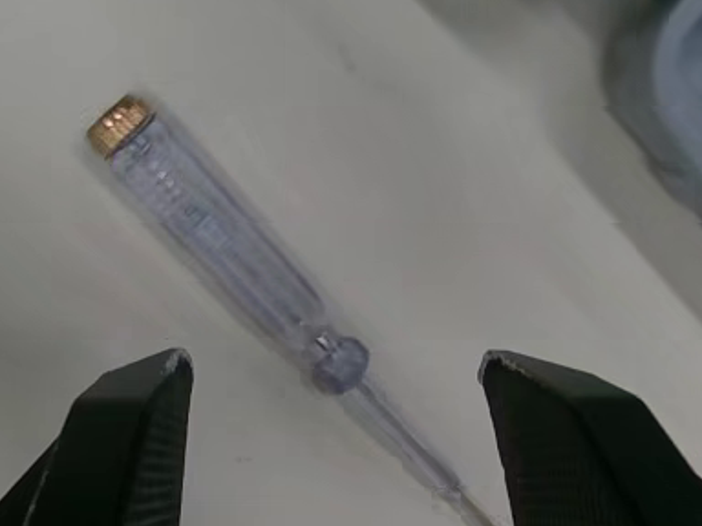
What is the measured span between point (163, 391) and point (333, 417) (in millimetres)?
66

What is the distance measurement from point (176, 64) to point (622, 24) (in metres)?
0.08

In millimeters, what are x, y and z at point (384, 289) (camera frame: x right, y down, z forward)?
(6, 5, 140)

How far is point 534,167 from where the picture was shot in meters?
0.14

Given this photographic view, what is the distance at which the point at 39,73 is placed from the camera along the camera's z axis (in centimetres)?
12.2

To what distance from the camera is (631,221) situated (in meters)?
0.15

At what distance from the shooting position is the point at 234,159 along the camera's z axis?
5.16 inches

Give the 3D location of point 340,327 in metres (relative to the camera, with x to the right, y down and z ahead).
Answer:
(-0.002, 0.013, 0.140)

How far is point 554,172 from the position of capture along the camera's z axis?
0.14 m

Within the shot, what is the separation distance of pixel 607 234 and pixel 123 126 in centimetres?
9.5

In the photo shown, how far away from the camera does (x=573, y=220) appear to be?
0.477 feet

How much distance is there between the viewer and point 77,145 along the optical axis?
125 millimetres

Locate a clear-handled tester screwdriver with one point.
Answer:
(231, 249)

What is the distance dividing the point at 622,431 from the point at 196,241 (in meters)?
0.08

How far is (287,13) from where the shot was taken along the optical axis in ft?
0.42

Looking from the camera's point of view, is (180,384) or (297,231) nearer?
(180,384)

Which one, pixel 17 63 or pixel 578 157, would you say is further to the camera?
pixel 578 157

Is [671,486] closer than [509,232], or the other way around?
[671,486]
